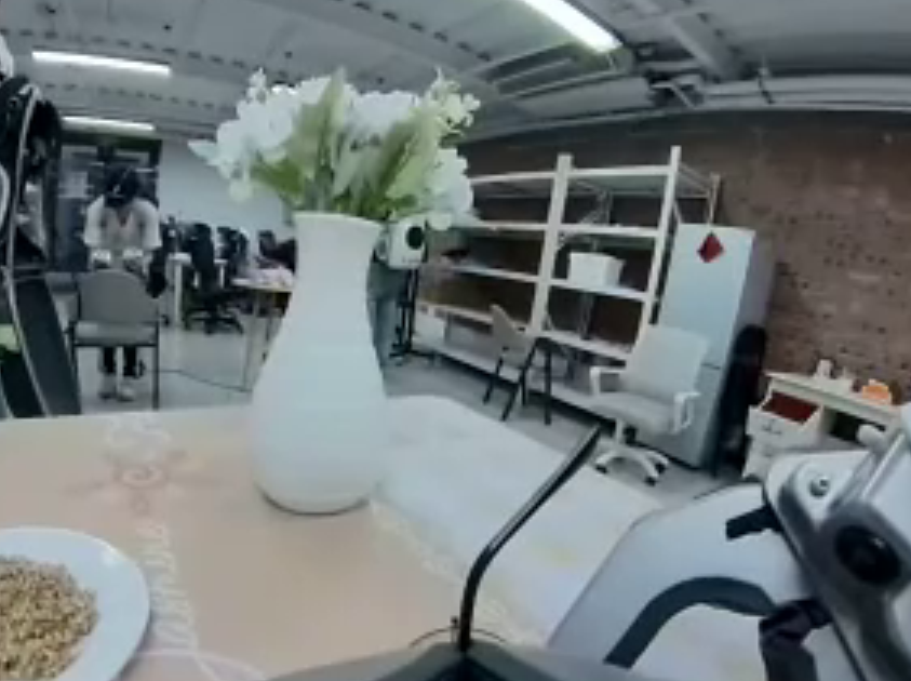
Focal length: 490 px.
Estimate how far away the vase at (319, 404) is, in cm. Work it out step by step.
Real size: about 19.8 cm
Edge pixels: (319, 215), (319, 513)
Size in pixels = 513 - 215 = 298 px
Distance = focal length * real size / size in pixels = 490 * 19.8 / 298 = 32.6 cm
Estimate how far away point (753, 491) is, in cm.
13.2
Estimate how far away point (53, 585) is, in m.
0.195
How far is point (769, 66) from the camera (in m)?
2.898
